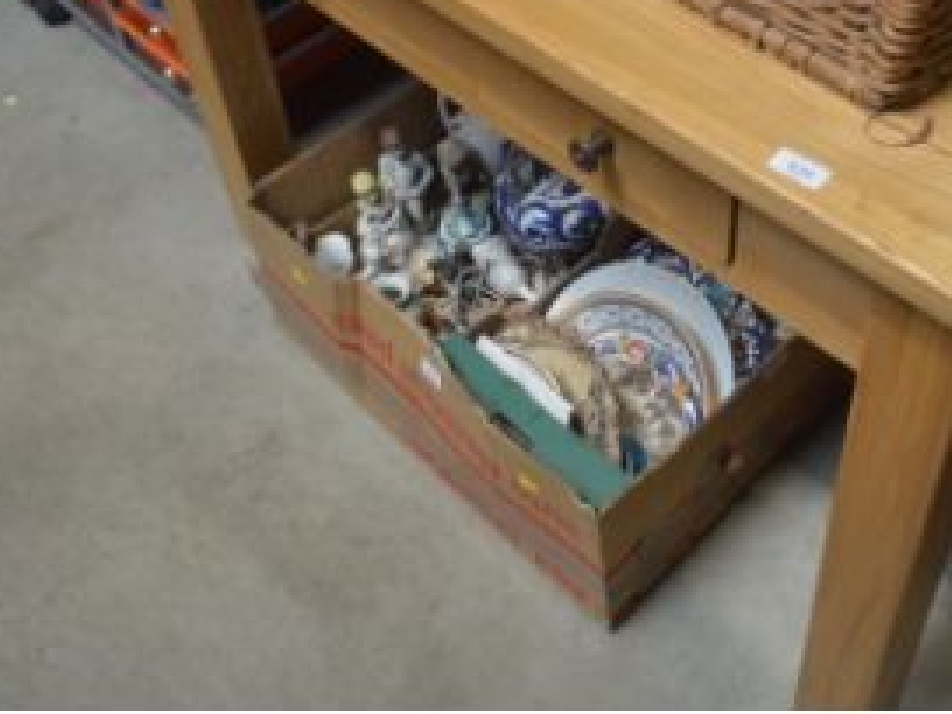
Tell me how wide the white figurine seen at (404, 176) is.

About 0.2 feet

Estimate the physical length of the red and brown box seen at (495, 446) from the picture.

About 1.9 feet

